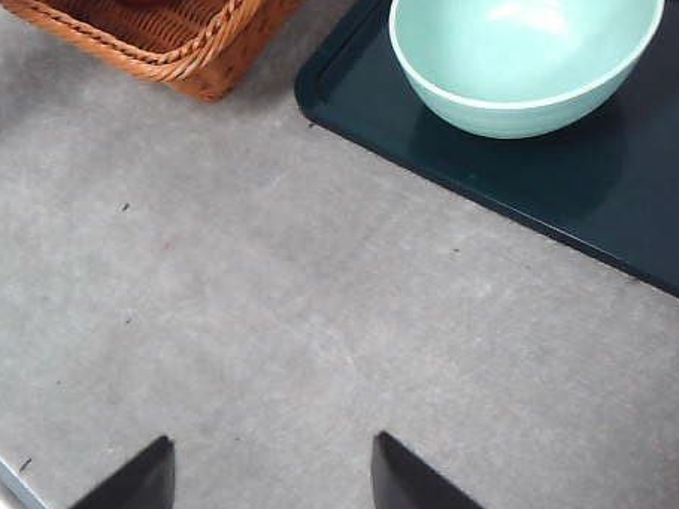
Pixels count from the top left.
the dark green tray at (631, 185) offset left or right of the jaws (centimeters) ... right 17.2
forward reach from the jaw tips to the teal bowl at (518, 35) (centimeters) ... 29.2
Wrist camera up/down from the gripper axis toward the teal bowl at (518, 35) ... up
the teal bowl at (518, 35) L/R of the jaws ... right
